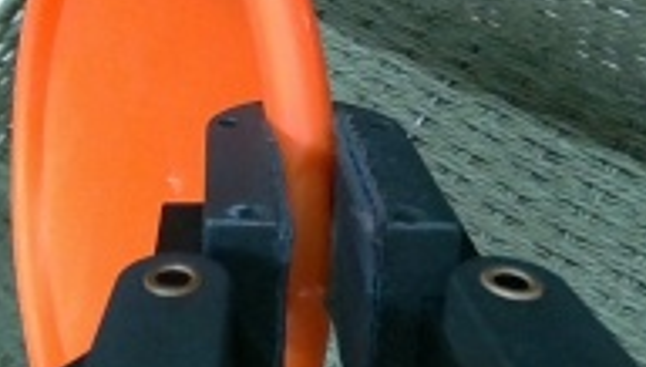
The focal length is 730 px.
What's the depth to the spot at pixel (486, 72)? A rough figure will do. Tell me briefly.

Estimated at 13 inches.

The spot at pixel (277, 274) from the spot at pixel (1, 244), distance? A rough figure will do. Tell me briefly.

Roughly 13 inches in a straight line.

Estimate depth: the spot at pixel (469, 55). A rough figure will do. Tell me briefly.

Maybe 13 inches.

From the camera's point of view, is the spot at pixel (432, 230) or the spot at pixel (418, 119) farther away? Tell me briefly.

The spot at pixel (418, 119) is farther.

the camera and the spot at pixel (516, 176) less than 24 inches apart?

Yes

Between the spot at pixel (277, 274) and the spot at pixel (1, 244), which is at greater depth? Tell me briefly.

The more distant is the spot at pixel (1, 244).

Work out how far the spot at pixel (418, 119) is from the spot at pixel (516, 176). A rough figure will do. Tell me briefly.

About 2 inches apart.

